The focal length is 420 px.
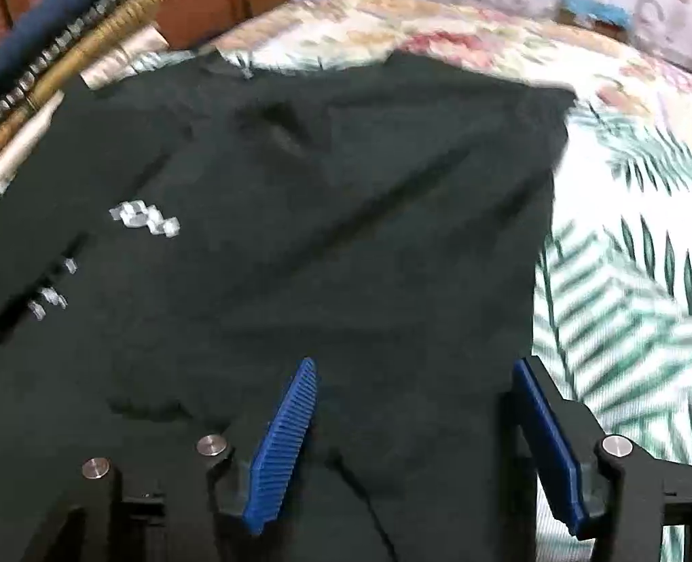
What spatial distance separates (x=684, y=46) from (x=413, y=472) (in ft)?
6.79

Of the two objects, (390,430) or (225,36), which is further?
(225,36)

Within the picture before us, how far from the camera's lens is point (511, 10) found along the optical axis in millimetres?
1558

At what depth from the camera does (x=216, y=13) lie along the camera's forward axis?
106.0cm

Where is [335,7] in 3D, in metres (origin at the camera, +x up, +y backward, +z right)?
(0.865, -1.153, -0.066)

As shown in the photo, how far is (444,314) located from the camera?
0.519 ft

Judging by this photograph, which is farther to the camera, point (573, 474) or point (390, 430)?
point (390, 430)

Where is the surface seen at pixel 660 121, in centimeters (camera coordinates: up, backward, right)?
(37.6, -74.7, 73.3)

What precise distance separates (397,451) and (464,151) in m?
0.16

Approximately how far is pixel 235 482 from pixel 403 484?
0.06 metres

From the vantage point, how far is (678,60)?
124.5cm

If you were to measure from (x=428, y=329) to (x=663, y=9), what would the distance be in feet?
6.52

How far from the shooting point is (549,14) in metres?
1.47

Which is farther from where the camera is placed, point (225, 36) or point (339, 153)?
point (225, 36)

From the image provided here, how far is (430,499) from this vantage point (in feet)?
0.37

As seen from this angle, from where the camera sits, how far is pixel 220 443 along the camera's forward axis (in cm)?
7.9

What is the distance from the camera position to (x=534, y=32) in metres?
1.08

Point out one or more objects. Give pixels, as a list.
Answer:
- bed [654, 284]
